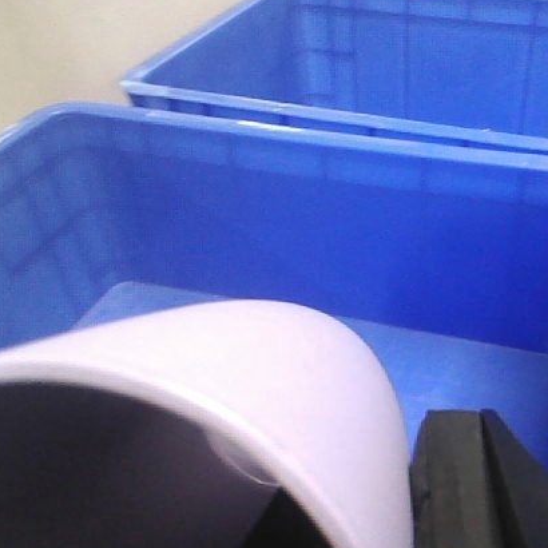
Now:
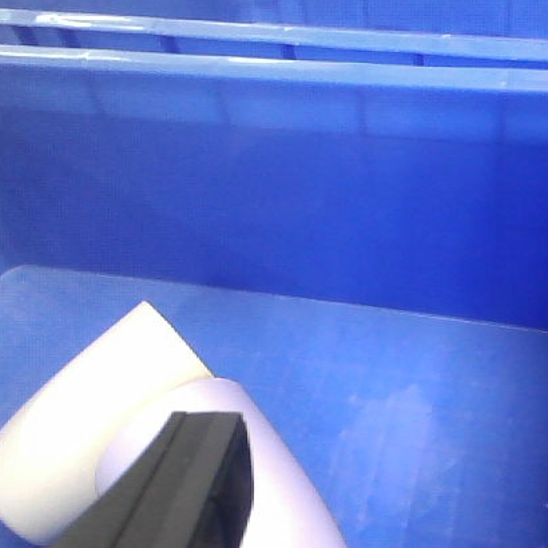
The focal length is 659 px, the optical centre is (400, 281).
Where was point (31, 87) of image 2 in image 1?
[183, 142]
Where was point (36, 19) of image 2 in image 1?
[186, 95]
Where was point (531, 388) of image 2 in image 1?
[530, 394]
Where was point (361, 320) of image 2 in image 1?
[400, 337]
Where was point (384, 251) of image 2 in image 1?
[425, 282]
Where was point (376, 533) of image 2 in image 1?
hidden
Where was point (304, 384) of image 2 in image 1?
hidden
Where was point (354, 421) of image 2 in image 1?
hidden
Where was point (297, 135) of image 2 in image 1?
[374, 190]
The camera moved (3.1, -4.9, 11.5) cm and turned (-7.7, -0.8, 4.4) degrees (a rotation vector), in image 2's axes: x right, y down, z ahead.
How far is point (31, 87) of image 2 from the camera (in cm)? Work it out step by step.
In image 1: (183, 142)
Lens distortion: small
With the camera's turn undone = (183, 142) rotated by (7.7, 0.8, -4.4) degrees = (172, 65)
Shift in x = 172 - 31 = 141 px
Pixels from centre = 172 - 400 = -228 px
Depth = (focal length × move right - pixels from centre × move ahead) / shift = (659 × 3.1 - (-228) × 11.5) / 141 = (2042.9 - (-2622)) / 141 = 4664.9 / 141 = 33.1 cm
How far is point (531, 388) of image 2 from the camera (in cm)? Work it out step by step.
In image 1: (530, 394)
Lens distortion: small
With the camera's turn undone = (530, 394) rotated by (7.7, 0.8, -4.4) degrees = (543, 294)
Shift in y = 294 - 388 = -94 px
Pixels from centre = 294 - 281 = 13 px
Depth = (focal length × move down - pixels from centre × move ahead) / shift = (659 × (-4.9) - 13 × 11.5) / (-94) = (-3229.1 - 149.5) / (-94) = -3378.6 / (-94) = 35.9 cm
